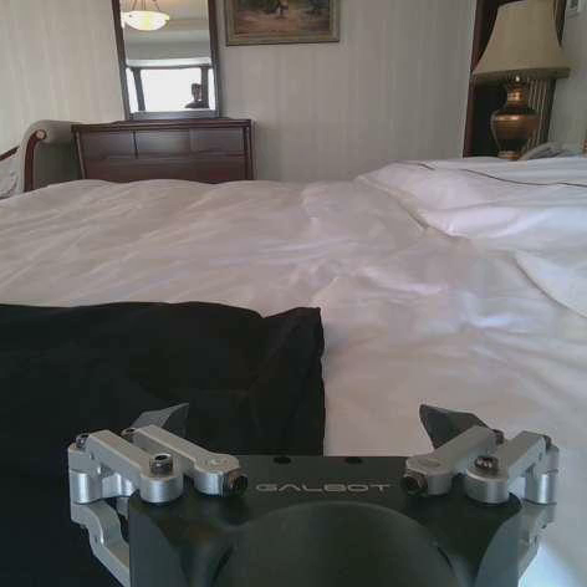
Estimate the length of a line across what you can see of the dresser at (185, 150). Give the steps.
Actual size: about 114.0 cm
Endpoints: (77, 150), (251, 150)
Apparent size = 251 - 77 = 174 px
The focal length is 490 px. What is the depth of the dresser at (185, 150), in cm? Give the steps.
Distance = focal length * actual size / apparent size = 490 * 114.0 / 174 = 321.0 cm
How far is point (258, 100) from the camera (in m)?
3.53
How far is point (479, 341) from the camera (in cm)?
43.4
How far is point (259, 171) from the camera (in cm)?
369.6
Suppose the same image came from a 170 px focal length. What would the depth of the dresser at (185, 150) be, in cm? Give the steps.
Distance = focal length * actual size / apparent size = 170 * 114.0 / 174 = 111.4 cm
